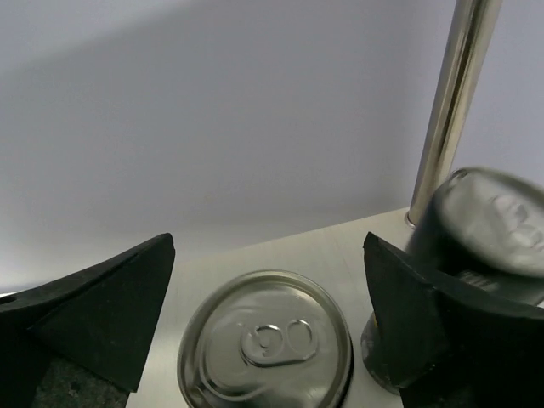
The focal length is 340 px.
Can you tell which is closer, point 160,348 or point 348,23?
point 348,23

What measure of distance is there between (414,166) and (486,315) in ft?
0.885

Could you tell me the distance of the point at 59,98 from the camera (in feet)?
0.785

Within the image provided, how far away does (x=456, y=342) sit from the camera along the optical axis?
0.229 ft

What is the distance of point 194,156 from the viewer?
284 mm

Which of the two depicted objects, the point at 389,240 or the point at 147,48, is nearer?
the point at 147,48

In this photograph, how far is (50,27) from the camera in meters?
0.213

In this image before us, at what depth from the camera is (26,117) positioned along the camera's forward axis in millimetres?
246

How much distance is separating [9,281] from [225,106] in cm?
31.7

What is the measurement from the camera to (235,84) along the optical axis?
0.247 metres

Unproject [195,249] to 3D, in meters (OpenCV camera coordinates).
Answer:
(-0.089, 0.050, 0.354)

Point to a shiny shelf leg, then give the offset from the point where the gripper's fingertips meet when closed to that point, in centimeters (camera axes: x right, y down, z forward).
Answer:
(446, 110), offset (12.1, -8.2, 8.1)

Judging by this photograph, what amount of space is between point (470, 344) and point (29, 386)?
0.090 metres

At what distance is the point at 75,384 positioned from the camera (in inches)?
3.18

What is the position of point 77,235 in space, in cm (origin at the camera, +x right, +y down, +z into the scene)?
(-19.8, 3.2, 32.6)

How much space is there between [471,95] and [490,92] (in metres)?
0.067

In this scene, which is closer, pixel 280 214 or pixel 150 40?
pixel 150 40

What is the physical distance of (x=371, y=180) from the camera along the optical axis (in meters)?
0.319
